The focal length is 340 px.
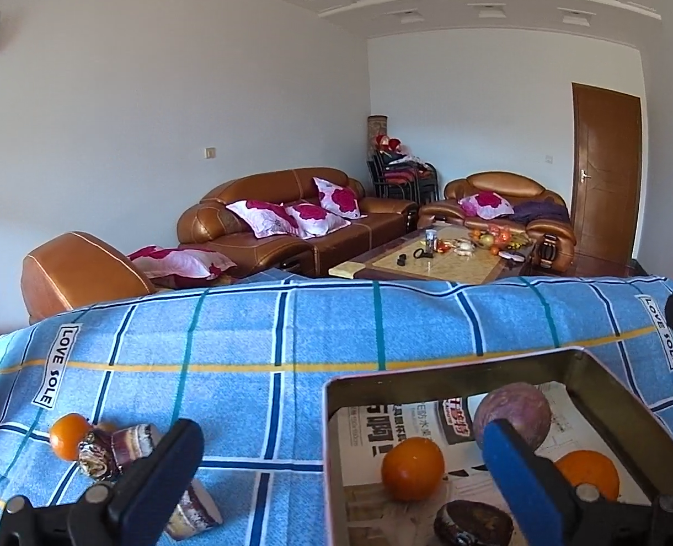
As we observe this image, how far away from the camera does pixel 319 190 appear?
3073 mm

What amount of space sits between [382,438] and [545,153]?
4279 millimetres

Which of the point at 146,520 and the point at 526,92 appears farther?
the point at 526,92

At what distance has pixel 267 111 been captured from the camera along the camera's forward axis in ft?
9.53

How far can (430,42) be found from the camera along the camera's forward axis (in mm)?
3594

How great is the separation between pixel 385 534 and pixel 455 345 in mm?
156

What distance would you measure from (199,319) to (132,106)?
95.00 inches

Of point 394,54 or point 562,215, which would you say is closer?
point 562,215

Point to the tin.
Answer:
(334,500)

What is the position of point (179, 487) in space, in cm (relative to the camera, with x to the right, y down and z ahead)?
(-4.6, 5.9, 7.4)

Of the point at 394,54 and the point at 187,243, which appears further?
the point at 394,54

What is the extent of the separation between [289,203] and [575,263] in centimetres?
309.0

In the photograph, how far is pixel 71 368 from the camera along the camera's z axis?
0.796 ft

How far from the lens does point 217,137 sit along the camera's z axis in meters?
2.53

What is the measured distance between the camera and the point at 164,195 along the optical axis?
7.336 feet

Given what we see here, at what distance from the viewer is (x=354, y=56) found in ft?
12.61

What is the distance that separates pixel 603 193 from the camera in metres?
3.06

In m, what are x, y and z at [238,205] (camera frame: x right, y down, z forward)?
(-0.691, -0.497, 2.311)
